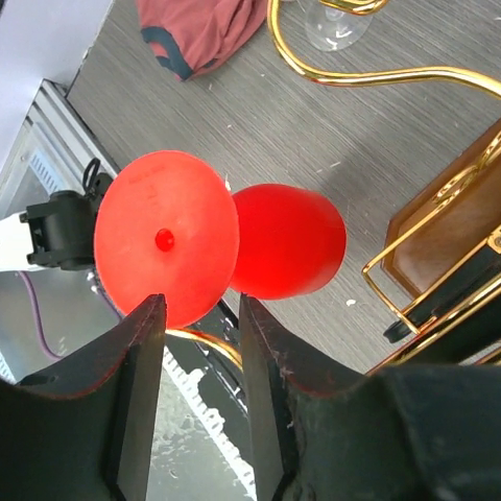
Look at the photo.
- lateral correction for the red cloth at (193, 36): left
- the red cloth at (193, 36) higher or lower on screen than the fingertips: higher
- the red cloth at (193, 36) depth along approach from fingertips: 0.388 m
